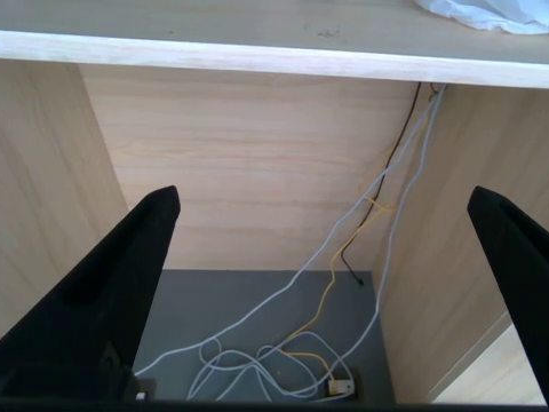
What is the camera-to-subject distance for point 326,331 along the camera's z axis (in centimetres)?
113.1

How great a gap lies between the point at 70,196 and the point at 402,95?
2.343 ft

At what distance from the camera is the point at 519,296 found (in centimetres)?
9.3

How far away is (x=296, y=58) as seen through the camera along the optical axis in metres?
0.23

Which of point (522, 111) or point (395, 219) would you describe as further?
point (395, 219)

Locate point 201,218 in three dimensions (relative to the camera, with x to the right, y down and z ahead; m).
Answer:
(-0.198, 0.037, 1.104)

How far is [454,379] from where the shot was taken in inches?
28.39

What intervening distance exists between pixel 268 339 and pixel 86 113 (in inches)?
29.54

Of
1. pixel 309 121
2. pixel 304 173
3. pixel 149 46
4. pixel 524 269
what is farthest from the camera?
pixel 304 173

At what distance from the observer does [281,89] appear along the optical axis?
2.723 ft

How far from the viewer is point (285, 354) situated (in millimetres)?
1093

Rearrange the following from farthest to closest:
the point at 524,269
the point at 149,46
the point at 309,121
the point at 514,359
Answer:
the point at 309,121 → the point at 514,359 → the point at 149,46 → the point at 524,269

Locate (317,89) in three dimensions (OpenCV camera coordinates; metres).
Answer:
(0.097, -0.247, 0.828)

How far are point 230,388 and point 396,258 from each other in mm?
575

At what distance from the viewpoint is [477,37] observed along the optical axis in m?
0.27

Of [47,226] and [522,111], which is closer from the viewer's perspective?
[522,111]

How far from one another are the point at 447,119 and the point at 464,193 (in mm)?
167

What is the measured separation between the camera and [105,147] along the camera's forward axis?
93.1 centimetres

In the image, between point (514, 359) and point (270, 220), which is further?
point (270, 220)

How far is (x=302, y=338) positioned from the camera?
3.679 ft

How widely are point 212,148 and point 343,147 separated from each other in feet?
1.04

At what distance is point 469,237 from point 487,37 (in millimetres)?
491

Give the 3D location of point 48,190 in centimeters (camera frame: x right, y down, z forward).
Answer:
(-39.2, -2.6, 70.5)
